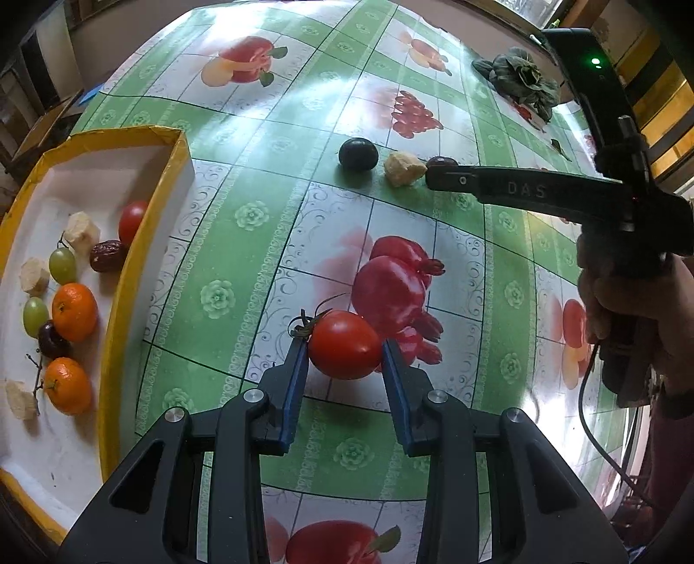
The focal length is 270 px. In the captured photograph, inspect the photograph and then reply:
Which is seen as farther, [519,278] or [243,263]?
[519,278]

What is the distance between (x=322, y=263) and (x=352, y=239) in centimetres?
2.7

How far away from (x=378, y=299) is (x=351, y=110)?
0.589 feet

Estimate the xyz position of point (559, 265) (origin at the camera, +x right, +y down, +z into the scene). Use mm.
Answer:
(222, -19, 209)

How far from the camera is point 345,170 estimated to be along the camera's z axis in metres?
0.19

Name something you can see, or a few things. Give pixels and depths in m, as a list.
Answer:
- yellow-rimmed white box (130, 269): 0.099 m
- red tomato (344, 345): 0.109 m
- chunk (403, 168): 0.173 m
- plum (358, 153): 0.174 m

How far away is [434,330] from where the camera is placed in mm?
161

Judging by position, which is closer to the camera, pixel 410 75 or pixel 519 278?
pixel 519 278

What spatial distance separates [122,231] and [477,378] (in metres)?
0.25

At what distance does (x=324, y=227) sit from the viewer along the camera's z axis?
169 mm

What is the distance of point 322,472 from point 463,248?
0.585 feet

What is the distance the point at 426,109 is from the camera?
239mm

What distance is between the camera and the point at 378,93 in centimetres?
23.2

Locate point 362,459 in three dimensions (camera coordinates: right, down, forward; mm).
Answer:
(11, 100, 128)

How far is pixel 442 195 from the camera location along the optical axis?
0.20 meters

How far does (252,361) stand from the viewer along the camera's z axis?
0.14 metres

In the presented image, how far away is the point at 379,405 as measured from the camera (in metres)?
0.14

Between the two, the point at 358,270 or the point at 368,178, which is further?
the point at 368,178
